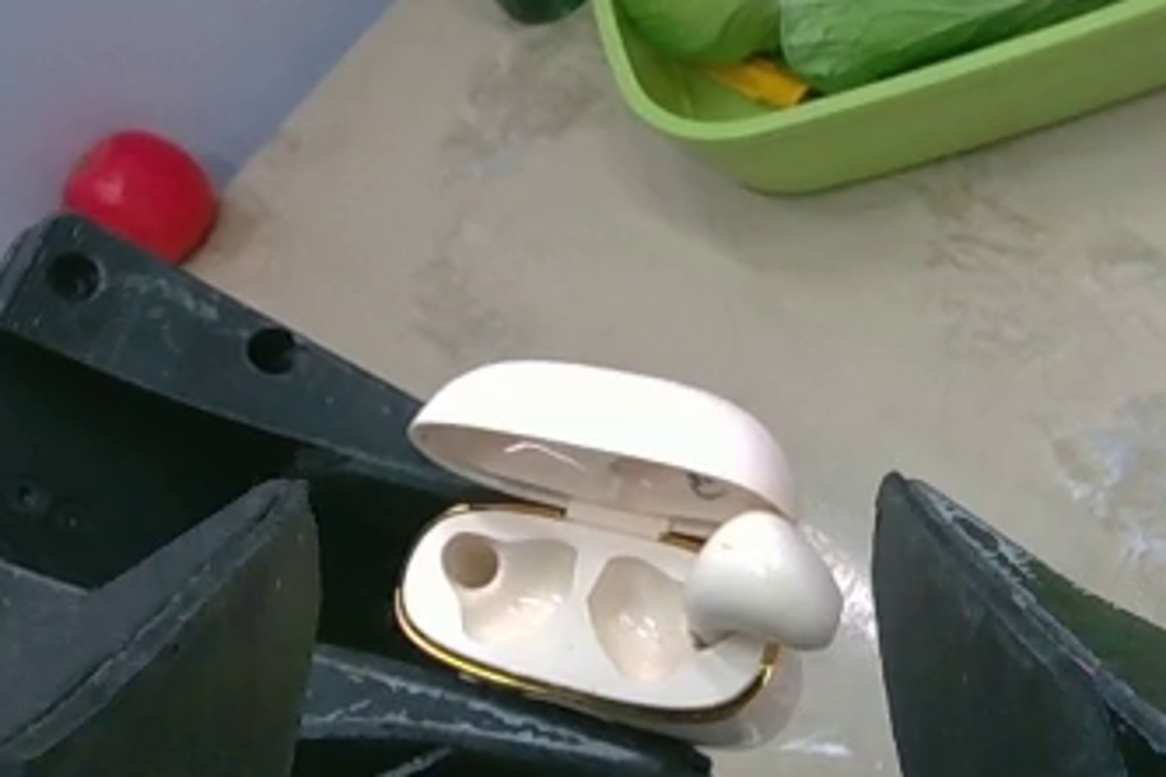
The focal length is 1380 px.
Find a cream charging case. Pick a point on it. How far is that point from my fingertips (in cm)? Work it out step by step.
Where the fingertips would meet: at (588, 509), depth: about 14.9 cm
Cream charging case: at (547, 593), depth: about 17.8 cm
Ahead = object depth - fingertip depth = 17.8 - 14.9 = 2.9 cm
Right of the fingertips: about -0.6 cm
Down from the fingertips: about 1.4 cm
Distance = sqrt(ahead^2 + right^2 + down^2) = sqrt(2.9^2 + (-0.6)^2 + 1.4^2) = 3.3 cm
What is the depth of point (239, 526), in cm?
12.4
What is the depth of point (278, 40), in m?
0.814
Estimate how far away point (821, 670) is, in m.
0.513
